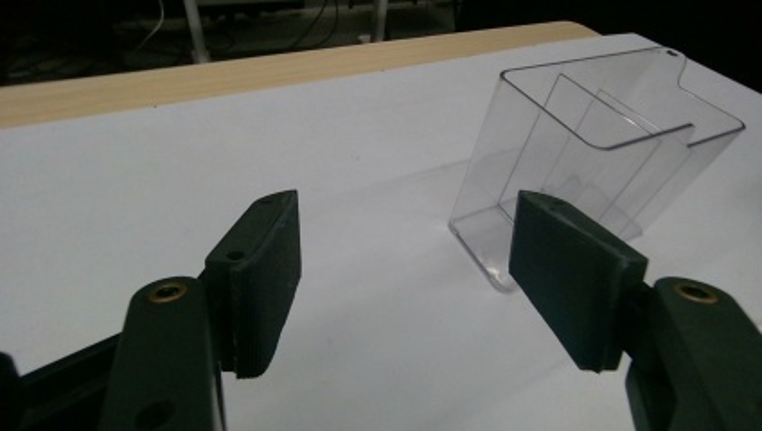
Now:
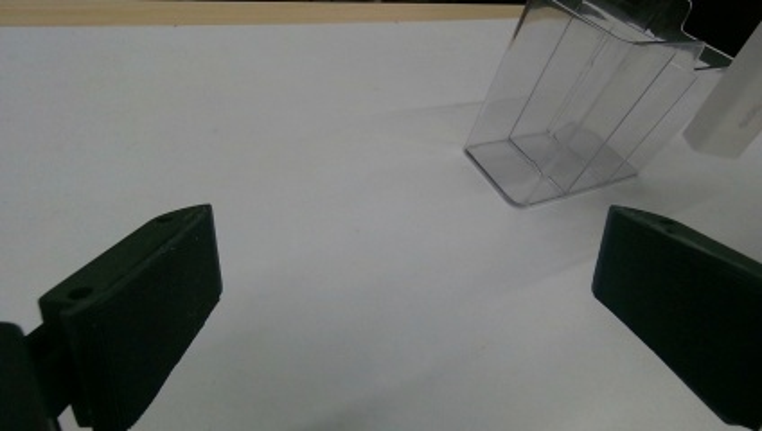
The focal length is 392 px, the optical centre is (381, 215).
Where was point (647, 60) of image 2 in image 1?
[627, 152]
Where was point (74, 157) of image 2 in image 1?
[43, 278]
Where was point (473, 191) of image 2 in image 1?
[457, 274]
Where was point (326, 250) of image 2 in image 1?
[294, 367]
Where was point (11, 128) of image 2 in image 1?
out of view
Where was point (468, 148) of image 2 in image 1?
[453, 221]
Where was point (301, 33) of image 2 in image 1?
[282, 98]
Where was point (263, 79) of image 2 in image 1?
[240, 160]
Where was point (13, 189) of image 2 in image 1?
out of view
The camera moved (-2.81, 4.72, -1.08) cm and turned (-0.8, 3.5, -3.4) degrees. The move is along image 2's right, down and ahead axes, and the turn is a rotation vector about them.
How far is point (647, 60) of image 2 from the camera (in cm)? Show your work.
Match in image 1: (627, 152)
Lens distortion: small
Without the rotation = (627, 152) rotated by (0.8, -3.5, 3.4) degrees = (599, 162)
Disparity in y = 162 - 60 = 102 px
Pixels from centre = 162 - 215 = -53 px
Depth = (focal length · move down - pixels from centre · move ahead) / disparity = (392 · 4.72 - (-53) · (-1.08)) / 102 = (1850.24 - 57.24) / 102 = 1793 / 102 = 17.6 cm
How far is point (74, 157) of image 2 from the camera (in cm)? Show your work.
Match in image 1: (43, 278)
Lens distortion: small
Without the rotation = (43, 278) rotated by (0.8, -3.5, 3.4) degrees = (-4, 254)
Disparity in y = 254 - 157 = 97 px
Pixels from centre = 254 - 215 = 39 px
Depth = (focal length · move down - pixels from centre · move ahead) / disparity = (392 · 4.72 - 39 · (-1.08)) / 97 = (1850.24 - (-42.12)) / 97 = 1892.36 / 97 = 19.5 cm
